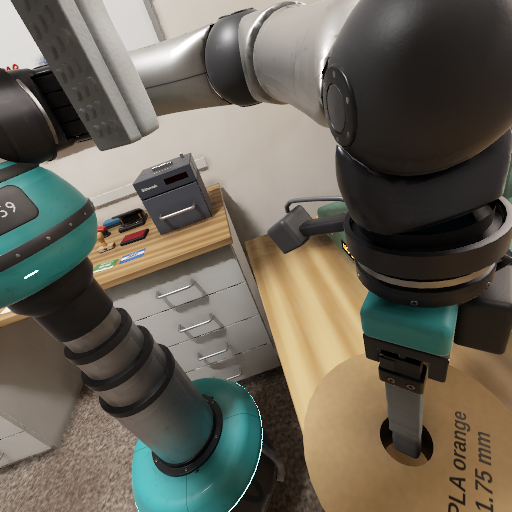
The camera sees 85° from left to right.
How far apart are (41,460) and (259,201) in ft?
5.08

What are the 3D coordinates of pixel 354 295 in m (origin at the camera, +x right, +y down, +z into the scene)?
(0.158, 0.063, 0.444)

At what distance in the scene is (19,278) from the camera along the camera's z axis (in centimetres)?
35.0

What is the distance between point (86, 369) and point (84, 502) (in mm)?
973

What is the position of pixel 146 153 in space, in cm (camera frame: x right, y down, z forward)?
(-48.9, -45.8, 124.0)

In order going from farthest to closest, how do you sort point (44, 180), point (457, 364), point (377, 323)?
1. point (44, 180)
2. point (457, 364)
3. point (377, 323)

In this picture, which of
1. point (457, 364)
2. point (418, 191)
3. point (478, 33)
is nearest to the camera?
point (478, 33)

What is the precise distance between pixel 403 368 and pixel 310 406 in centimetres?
10.6

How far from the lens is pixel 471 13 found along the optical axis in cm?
7.0

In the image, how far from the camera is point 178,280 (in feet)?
2.99

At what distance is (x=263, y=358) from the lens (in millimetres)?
1175

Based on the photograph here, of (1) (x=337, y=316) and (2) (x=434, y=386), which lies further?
(1) (x=337, y=316)

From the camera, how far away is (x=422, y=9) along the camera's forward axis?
0.241 feet

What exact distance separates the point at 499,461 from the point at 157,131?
1.36m

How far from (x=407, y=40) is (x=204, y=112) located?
4.212 ft

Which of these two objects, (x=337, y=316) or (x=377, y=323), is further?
(x=337, y=316)

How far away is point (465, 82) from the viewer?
75mm

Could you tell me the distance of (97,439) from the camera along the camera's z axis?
1231mm

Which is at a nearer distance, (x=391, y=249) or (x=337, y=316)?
(x=391, y=249)

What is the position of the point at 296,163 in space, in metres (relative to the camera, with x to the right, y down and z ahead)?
(0.202, -0.460, 1.381)

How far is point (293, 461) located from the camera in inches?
37.12

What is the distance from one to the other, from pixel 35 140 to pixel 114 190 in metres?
1.01

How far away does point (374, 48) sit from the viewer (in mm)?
82
